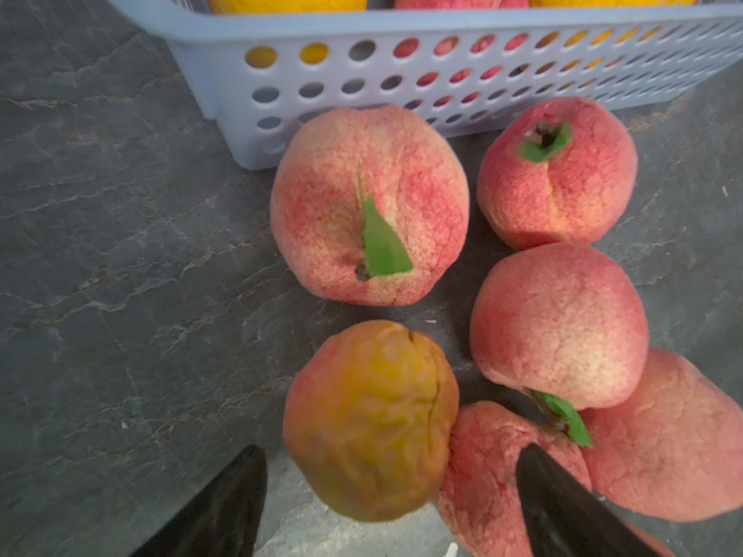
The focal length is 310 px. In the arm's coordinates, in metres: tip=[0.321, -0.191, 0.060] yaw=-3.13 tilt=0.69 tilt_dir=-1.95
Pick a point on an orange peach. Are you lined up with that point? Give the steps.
Orange peach: pixel (371, 420)
Spot straight below the gripper: (390, 457)
Offset right in the picture ≈ -0.008 m
Offset up in the picture ≈ 0.013 m
Picture right, in the arm's axes = (cos(yaw), sin(yaw)) = (cos(-3.13), sin(-3.13)) = (-1.000, -0.012)
Picture up, in the arm's axes = (-sin(yaw), cos(yaw)) = (0.012, -1.000)
Move = offset right × picture right + offset up × picture up = -0.008 × (-1.000, -0.012) + 0.013 × (0.012, -1.000) = (0.008, -0.013) m
New position = tip + move = (0.321, -0.191) + (0.008, -0.013) = (0.329, -0.204) m
Distance to move = √(0.008² + (-0.013)²) = 0.015 m
Lined up (within 0.02 m)? 0.015 < 0.02, so yes
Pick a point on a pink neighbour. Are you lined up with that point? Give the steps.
Pink neighbour: pixel (482, 482)
Spot straight below the gripper: (390, 457)
Offset right in the picture ≈ 0.038 m
Offset up in the picture ≈ -0.014 m
Picture right, in the arm's axes = (cos(yaw), sin(yaw)) = (cos(-3.13), sin(-3.13)) = (-1.000, -0.012)
Picture up, in the arm's axes = (-sin(yaw), cos(yaw)) = (0.012, -1.000)
Move = offset right × picture right + offset up × picture up = 0.038 × (-1.000, -0.012) + (-0.014) × (0.012, -1.000) = (-0.038, 0.014) m
New position = tip + move = (0.321, -0.191) + (-0.038, 0.014) = (0.283, -0.177) m
Distance to move = √((-0.038)² + 0.014²) = 0.040 m
Lined up (within 0.02 m)? 0.040 ≥ 0.02, so no
